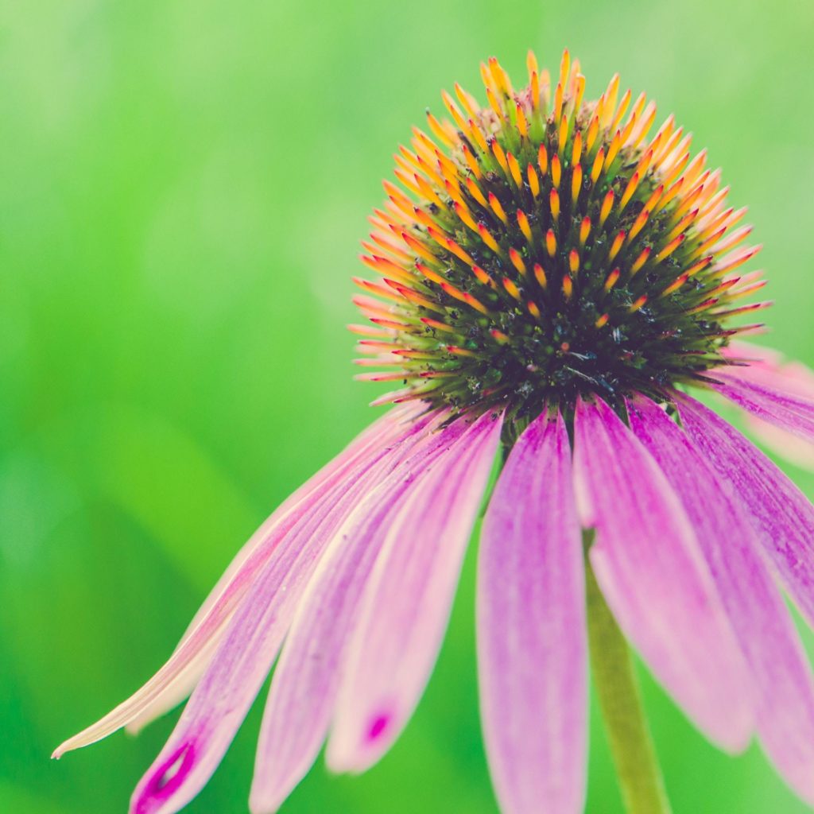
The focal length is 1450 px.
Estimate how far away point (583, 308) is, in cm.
11.4
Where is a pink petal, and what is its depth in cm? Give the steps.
Position in the image: (236, 589)
Opposite edges: (60, 755), (397, 408)
Apparent size = sqrt((397 - 60)^2 + (755 - 408)^2) = 484 px
Actual size: about 3.8 cm
Distance = focal length * actual size / apparent size = 1450 * 3.8 / 484 = 11.4 cm
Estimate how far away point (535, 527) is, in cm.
9.6
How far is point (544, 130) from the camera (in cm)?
12.5
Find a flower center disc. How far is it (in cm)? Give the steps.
Position in the image: (550, 253)
Opposite edges: (358, 282), (749, 227)
Apparent size = sqrt((749 - 358)^2 + (282 - 227)^2) = 395 px
Actual size: about 3.3 cm
Distance = focal length * actual size / apparent size = 1450 * 3.3 / 395 = 12.1 cm
